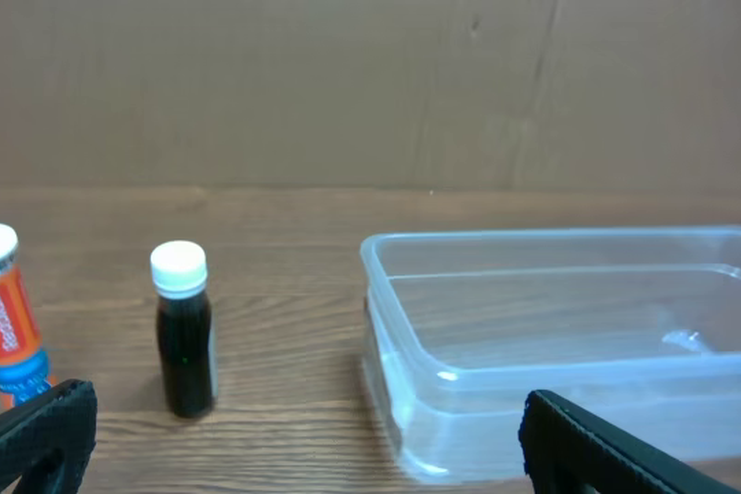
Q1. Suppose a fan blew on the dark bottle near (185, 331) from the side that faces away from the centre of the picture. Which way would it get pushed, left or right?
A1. right

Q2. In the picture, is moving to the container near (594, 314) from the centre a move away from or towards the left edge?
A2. away from

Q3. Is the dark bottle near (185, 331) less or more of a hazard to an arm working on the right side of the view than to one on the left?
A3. less

